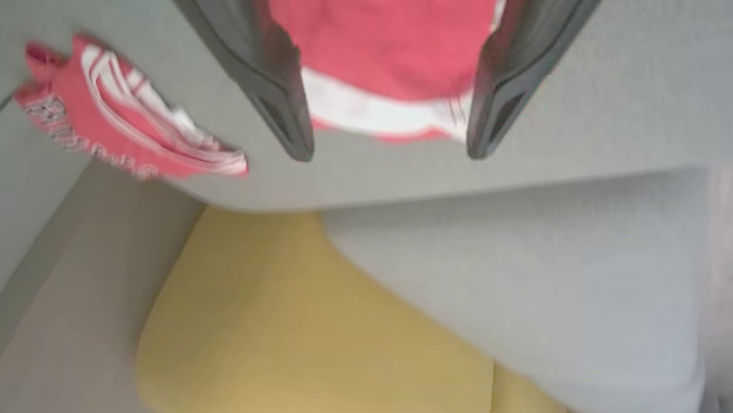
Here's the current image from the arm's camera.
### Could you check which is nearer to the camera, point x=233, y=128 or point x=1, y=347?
point x=233, y=128

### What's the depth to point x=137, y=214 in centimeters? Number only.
81.0

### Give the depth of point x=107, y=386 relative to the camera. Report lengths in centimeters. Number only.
74.6

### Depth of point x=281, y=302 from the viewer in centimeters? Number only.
69.8

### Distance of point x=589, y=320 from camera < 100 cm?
yes

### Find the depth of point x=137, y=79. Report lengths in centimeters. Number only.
33.6

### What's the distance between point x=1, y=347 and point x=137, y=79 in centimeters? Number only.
59.3

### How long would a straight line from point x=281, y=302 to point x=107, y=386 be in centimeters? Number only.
36.2

